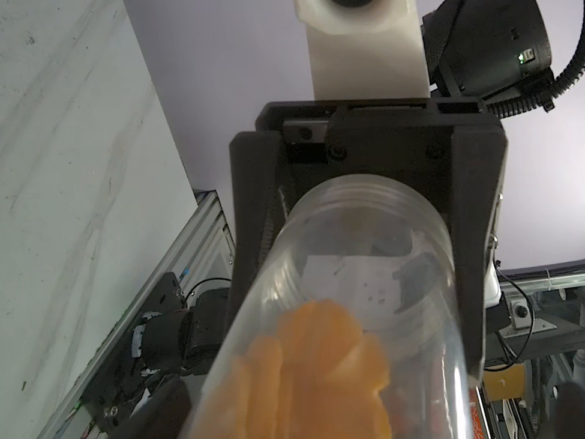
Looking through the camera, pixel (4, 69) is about 0.44 meters away.
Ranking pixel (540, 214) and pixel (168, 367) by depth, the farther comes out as pixel (540, 214).
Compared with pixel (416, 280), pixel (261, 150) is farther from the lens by 0.06 meters.
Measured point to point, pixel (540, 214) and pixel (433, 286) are 0.79 meters apart.
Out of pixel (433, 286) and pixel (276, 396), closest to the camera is pixel (276, 396).
